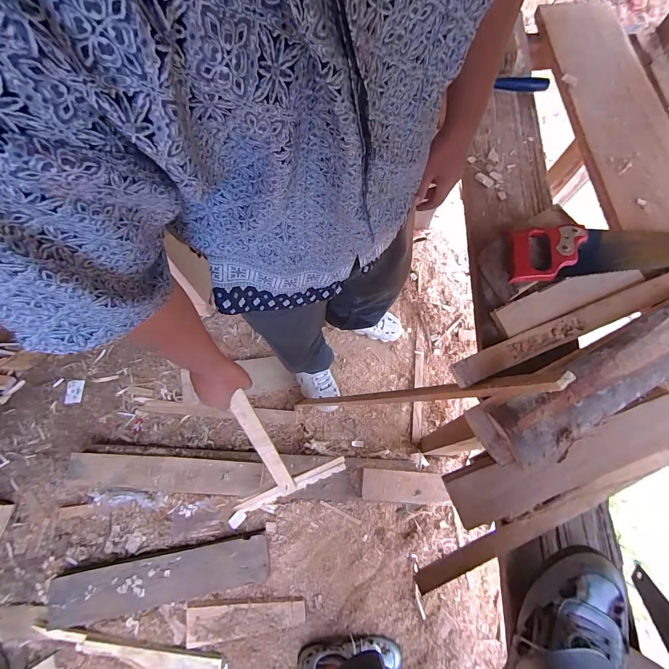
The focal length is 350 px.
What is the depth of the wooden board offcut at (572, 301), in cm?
55.6
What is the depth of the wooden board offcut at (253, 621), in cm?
99.1
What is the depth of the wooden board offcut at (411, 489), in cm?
103.2
